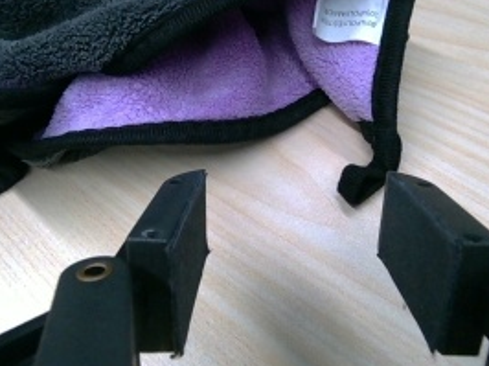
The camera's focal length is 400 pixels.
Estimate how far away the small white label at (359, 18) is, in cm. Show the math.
True size ≈ 2.6 cm
Opposite edges: (317, 9), (383, 23)
Size in pixels = √((383 - 317)² + (23 - 9)²) = 67 px
Distance from the camera = focal length · true size / size in pixels = 400 · 2.6 / 67 = 15.5 cm
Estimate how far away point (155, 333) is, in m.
0.074
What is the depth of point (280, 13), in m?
0.188
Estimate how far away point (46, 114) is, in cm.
15.9
